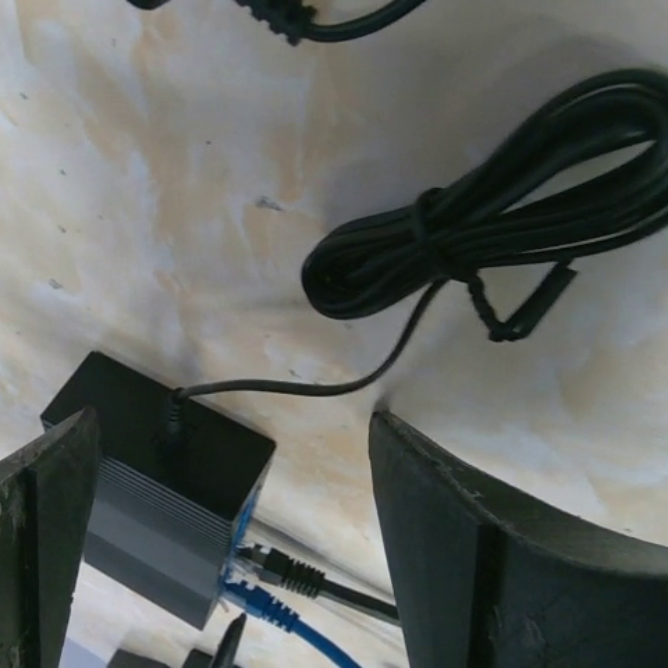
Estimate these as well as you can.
- sideways alignment to the adapter seen at (177, 483): 17 mm to the left
- depth at the adapter seen at (177, 483): 172 mm
